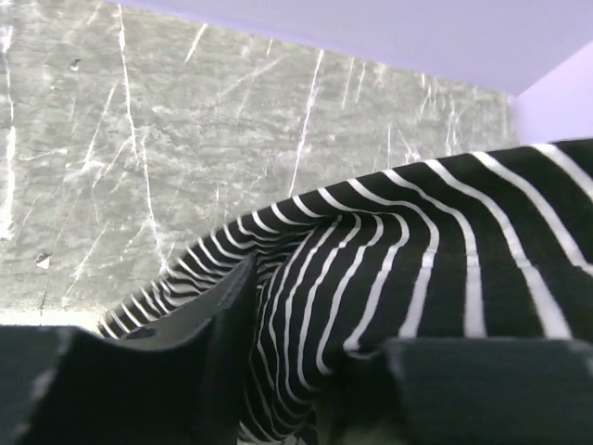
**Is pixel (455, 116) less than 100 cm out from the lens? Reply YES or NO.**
YES

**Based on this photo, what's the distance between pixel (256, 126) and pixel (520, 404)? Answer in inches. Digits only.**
15.6

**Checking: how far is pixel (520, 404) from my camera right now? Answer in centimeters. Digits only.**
3.0

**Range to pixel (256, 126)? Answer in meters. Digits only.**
0.402

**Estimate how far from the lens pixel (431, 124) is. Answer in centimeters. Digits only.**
50.0

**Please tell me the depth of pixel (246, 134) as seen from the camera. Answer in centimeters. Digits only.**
39.5

